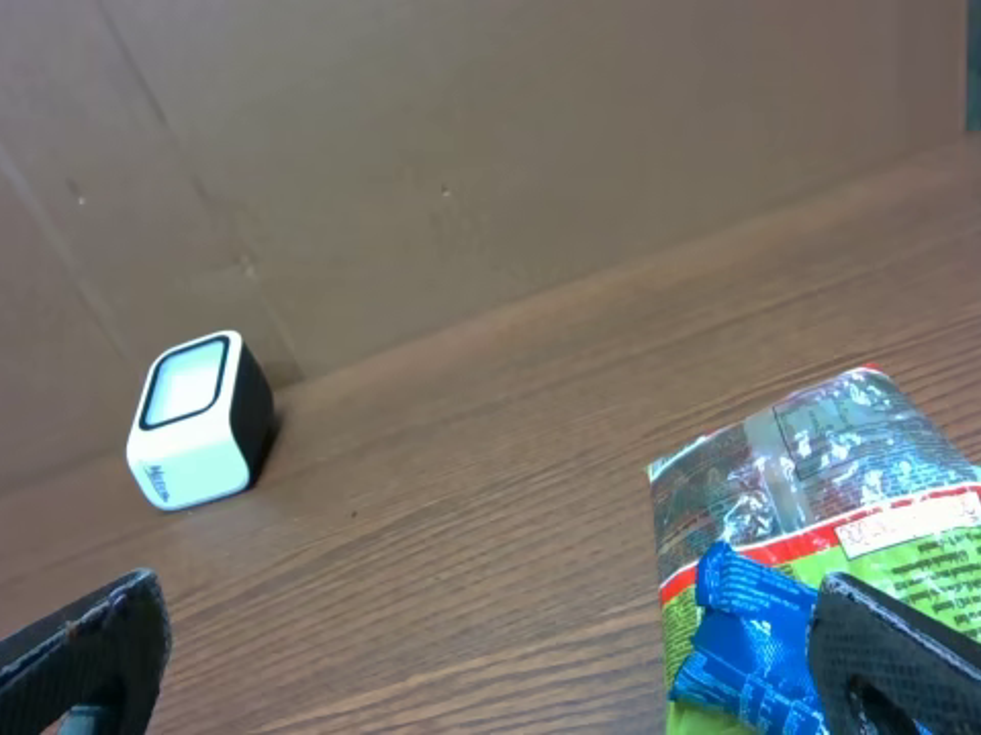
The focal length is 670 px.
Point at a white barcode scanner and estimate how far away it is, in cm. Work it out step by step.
Pixel: (207, 421)
Endpoints: (127, 445), (272, 397)
Size in the image = √((272 - 127)² + (445 - 397)²) = 153 px
Real size ≈ 11.6 cm
Distance = focal length × real size / size in the image = 670 × 11.6 / 153 = 50.8 cm
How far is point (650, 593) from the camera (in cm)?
30.3
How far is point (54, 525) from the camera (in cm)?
57.0
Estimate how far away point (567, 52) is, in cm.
54.0
